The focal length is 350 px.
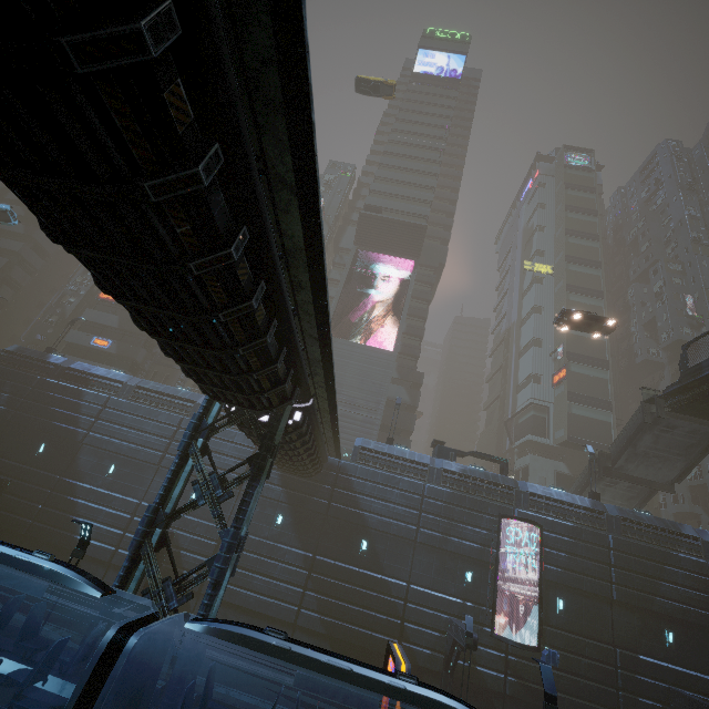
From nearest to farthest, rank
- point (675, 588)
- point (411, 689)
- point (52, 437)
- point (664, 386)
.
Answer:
point (411, 689)
point (675, 588)
point (52, 437)
point (664, 386)

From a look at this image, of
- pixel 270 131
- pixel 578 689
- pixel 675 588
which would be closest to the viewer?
pixel 270 131

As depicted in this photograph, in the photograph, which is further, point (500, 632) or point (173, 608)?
point (500, 632)

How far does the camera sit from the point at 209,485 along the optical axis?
11.2 metres

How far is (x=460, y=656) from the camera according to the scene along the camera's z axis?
1991 cm

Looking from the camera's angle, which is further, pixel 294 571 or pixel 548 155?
pixel 548 155

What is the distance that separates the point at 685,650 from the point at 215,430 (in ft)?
94.9

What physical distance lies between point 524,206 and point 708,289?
35764 mm

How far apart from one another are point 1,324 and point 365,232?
51182 millimetres

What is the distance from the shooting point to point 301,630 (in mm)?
20484

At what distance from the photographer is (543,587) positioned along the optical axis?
21656 millimetres

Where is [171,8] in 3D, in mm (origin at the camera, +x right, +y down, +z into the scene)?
(-1702, -3214, 3291)

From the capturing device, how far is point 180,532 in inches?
888

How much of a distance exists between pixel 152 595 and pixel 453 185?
64.7m

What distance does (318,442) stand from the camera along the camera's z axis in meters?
19.2

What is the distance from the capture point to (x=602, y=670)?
1972cm

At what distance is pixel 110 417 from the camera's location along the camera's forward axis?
25891 mm

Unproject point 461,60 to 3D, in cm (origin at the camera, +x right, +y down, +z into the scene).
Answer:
(1886, -5188, 6253)

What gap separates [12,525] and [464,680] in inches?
1135

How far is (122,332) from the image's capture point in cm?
4062

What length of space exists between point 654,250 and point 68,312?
87679 mm

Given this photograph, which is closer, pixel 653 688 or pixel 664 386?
pixel 653 688

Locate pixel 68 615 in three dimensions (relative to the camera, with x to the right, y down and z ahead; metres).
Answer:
(-15.31, 13.95, 18.95)
